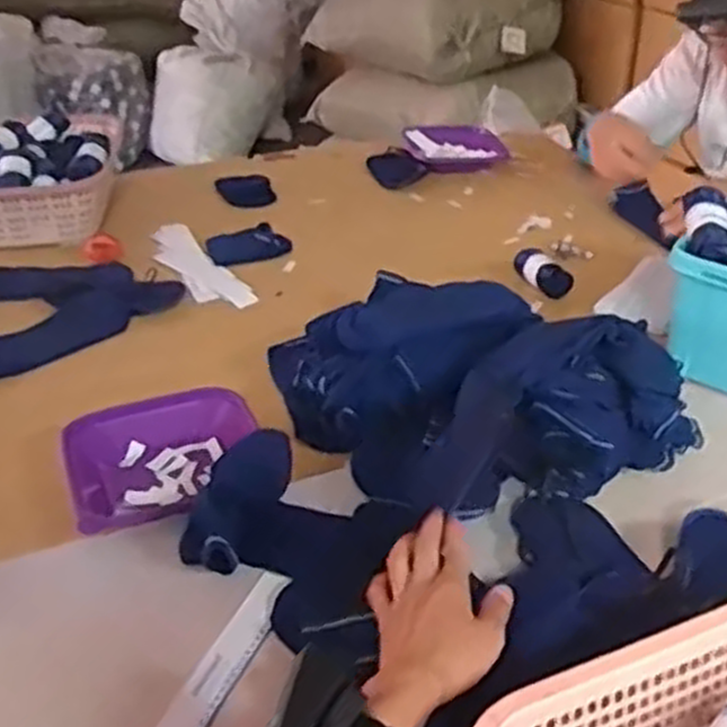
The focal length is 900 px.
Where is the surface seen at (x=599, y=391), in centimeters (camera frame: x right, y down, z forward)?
(22.1, 2.6, 83.5)

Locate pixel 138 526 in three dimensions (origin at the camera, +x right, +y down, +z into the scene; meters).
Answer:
(-0.201, 0.146, 0.823)

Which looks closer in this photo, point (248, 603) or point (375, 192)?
point (248, 603)

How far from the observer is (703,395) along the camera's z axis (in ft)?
3.278

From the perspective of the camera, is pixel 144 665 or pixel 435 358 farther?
pixel 435 358

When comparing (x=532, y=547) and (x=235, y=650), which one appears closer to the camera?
(x=235, y=650)

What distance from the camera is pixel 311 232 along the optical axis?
1.446m

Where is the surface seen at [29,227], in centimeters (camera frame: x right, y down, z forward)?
(-49.3, -20.2, 136.6)

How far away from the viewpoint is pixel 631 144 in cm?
156.5

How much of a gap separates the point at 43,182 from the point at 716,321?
0.975 metres

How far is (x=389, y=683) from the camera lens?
57.1cm

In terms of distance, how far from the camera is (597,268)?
1.351 metres

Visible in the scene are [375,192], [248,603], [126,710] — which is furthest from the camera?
[375,192]

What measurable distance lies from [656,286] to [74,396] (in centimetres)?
79.2

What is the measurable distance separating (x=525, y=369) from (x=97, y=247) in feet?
2.534

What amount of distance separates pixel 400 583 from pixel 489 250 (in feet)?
2.634

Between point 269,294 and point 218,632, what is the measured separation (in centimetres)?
62.5

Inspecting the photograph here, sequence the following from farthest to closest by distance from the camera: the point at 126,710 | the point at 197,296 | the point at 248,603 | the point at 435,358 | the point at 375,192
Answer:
1. the point at 375,192
2. the point at 197,296
3. the point at 435,358
4. the point at 248,603
5. the point at 126,710

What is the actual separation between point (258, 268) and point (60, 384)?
1.178ft

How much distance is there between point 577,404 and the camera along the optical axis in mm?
824

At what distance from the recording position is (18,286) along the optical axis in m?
1.293

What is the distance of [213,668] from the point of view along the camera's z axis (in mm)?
696

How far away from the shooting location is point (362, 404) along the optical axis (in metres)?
0.913
